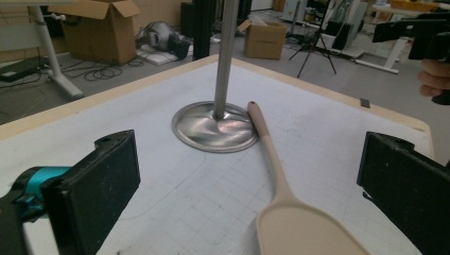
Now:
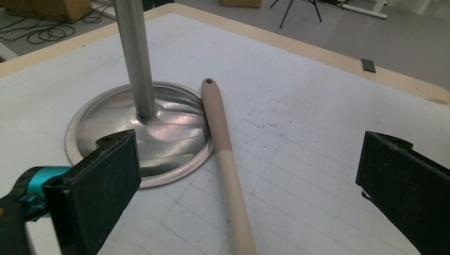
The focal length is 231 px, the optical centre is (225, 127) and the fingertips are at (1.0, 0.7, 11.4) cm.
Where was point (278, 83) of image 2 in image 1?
[297, 108]
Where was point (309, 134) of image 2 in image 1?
[317, 137]
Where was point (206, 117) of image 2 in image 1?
[251, 123]
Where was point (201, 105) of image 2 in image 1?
[248, 115]
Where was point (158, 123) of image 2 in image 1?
[222, 124]
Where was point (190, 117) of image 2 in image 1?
[240, 123]
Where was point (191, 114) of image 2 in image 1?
[241, 121]
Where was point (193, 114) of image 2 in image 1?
[242, 121]
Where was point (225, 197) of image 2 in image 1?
[266, 161]
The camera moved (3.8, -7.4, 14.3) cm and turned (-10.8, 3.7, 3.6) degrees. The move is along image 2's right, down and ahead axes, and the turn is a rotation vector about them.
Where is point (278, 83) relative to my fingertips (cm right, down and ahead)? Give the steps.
Same point in image 1: (297, 108)
Lens distortion: small
With the camera's turn undone = (297, 108) rotated by (10.8, -3.7, -3.6) degrees = (280, 60)
Shift in y = 60 - 83 = -23 px
Pixels from centre = 60 - 127 = -67 px
Depth = (focal length * move down - pixels from centre * move ahead) / shift = (231 * (-7.4) - (-67) * 14.3) / (-23) = (-1709.4 - (-958.1)) / (-23) = -751.3 / (-23) = 32.7 cm
Right of the camera = (x - centre x) * depth / focal length = (278 - 225) * 32.7 / 231 = 7.5 cm
Down from the camera = (y - centre y) * depth / focal length = (83 - 127) * 32.7 / 231 = -6.2 cm
From the fingertips = (right, down, depth) - fingertips = (7.5, -6.2, 32.7) - (1.0, 0.7, 11.4) = (6.5, -6.9, 21.3) cm
Is that point where the fingertips would close? no
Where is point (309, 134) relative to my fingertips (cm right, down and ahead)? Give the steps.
Same point in image 1: (317, 137)
Lens distortion: small
With the camera's turn undone = (317, 137) rotated by (10.8, -3.7, -3.6) degrees = (300, 88)
Shift in y = 88 - 134 = -46 px
Pixels from centre = 88 - 127 = -39 px
Depth = (focal length * move down - pixels from centre * move ahead) / shift = (231 * (-7.4) - (-39) * 14.3) / (-46) = (-1709.4 - (-557.7)) / (-46) = -1151.7 / (-46) = 25.0 cm
Right of the camera = (x - centre x) * depth / focal length = (309 - 225) * 25.0 / 231 = 9.1 cm
Down from the camera = (y - centre y) * depth / focal length = (134 - 127) * 25.0 / 231 = 0.8 cm
From the fingertips = (right, down, depth) - fingertips = (9.1, 0.8, 25.0) - (1.0, 0.7, 11.4) = (8.1, 0.1, 13.6) cm
Is that point where the fingertips would close? no
